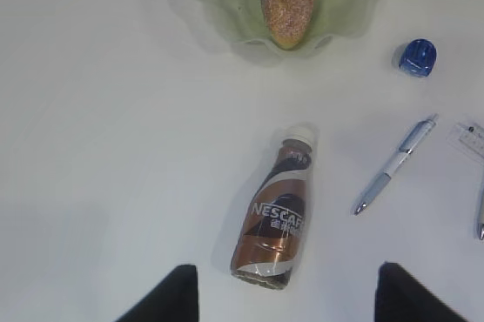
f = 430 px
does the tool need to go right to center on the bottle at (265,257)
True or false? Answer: False
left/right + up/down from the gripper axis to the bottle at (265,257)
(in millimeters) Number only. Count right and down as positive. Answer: [-16, 128]
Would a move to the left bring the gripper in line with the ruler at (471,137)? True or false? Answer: False
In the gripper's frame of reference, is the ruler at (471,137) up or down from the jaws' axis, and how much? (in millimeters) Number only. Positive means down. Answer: 52
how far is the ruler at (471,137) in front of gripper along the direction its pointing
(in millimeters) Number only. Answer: 364
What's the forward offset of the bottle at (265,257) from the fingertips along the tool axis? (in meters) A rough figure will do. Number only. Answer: 0.23
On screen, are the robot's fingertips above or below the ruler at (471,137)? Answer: Below
